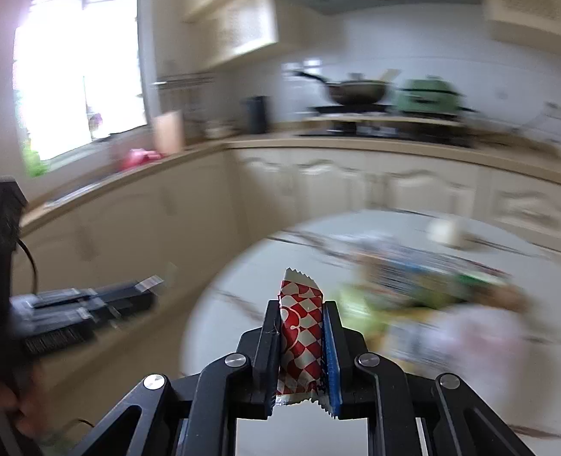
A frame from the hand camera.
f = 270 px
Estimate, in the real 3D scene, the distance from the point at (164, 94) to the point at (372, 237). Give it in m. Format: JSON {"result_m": 1.7}
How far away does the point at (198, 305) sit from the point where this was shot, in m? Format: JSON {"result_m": 1.3}
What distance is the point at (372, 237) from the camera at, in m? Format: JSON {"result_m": 0.4}
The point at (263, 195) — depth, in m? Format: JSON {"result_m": 1.3}
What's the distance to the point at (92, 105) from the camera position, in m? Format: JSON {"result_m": 1.3}
